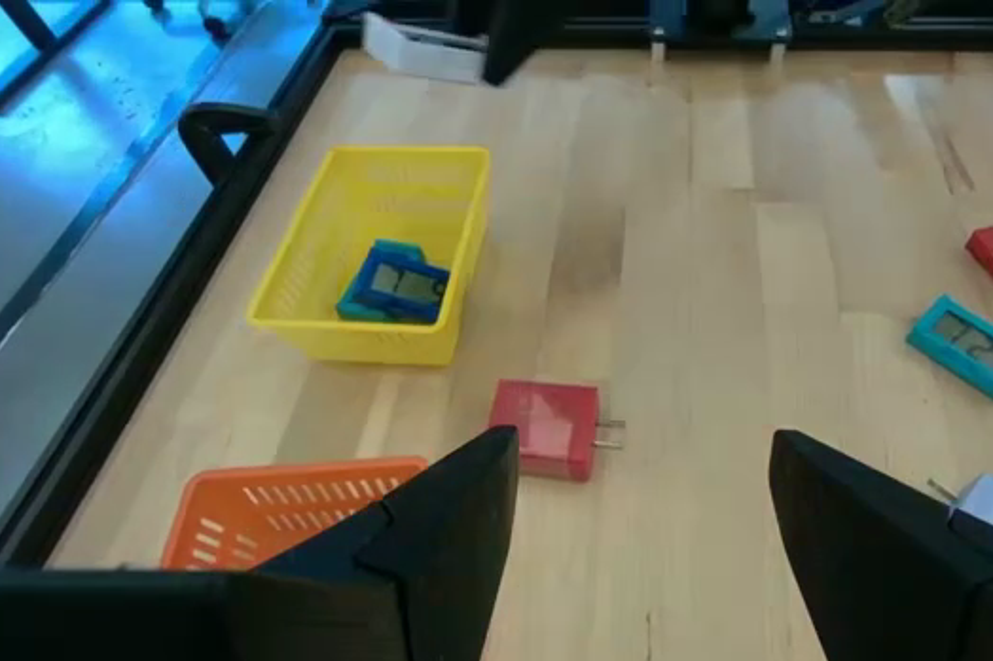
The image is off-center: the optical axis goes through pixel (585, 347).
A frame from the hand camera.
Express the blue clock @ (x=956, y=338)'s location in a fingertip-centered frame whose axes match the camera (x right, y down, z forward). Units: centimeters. (20.7, -2.5, 24.7)
